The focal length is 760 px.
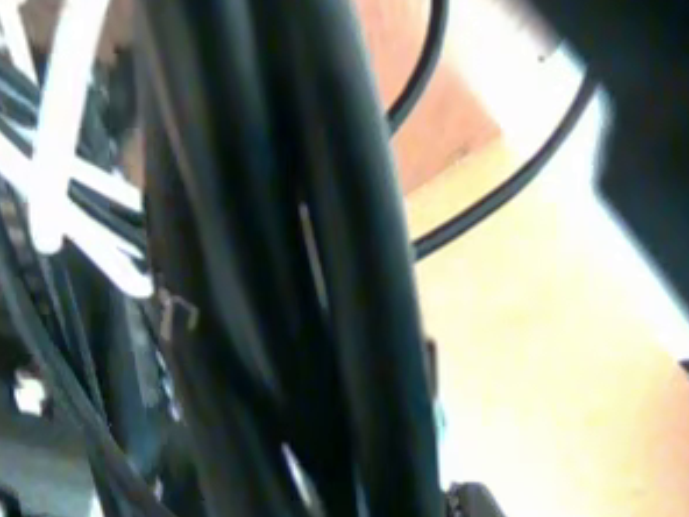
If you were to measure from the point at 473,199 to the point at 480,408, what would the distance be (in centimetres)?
24.7

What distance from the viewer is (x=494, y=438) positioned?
0.85 meters

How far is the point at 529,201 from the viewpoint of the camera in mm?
911

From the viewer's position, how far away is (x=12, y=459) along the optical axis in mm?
147

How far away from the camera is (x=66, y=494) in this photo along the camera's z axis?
149 mm

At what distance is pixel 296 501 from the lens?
0.237 feet

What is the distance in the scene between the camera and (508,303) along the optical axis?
0.89 metres

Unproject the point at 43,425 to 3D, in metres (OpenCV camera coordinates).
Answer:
(-0.056, 0.031, 0.148)

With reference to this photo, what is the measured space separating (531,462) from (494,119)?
0.39 meters

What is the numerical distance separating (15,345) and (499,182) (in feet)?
2.63

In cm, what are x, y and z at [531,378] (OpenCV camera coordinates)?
(22.0, 14.0, 86.8)

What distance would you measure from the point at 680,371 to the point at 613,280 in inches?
5.24

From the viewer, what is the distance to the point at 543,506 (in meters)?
0.84

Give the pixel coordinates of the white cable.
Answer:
(64, 108)

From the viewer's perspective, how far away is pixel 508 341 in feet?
2.88
